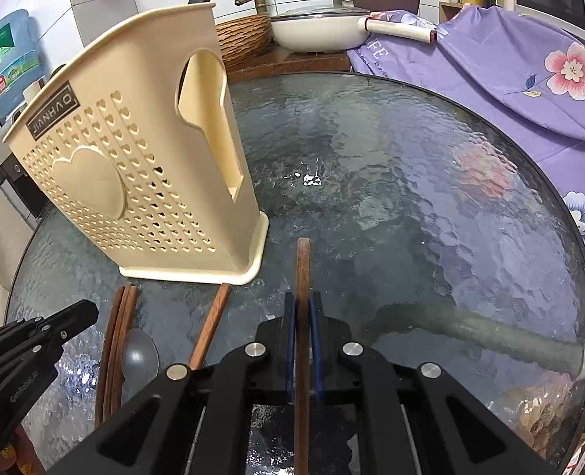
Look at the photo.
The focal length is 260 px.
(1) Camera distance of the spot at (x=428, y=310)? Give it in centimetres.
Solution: The depth is 13.6 centimetres.
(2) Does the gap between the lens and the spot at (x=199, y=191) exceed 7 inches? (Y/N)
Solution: N
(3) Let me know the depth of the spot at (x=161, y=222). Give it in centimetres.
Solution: Depth: 12.4 centimetres.
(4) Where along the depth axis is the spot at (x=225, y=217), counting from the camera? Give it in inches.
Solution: Approximately 5.1 inches.
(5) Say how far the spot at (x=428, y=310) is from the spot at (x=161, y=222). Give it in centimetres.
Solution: About 16.3 centimetres, straight-line.
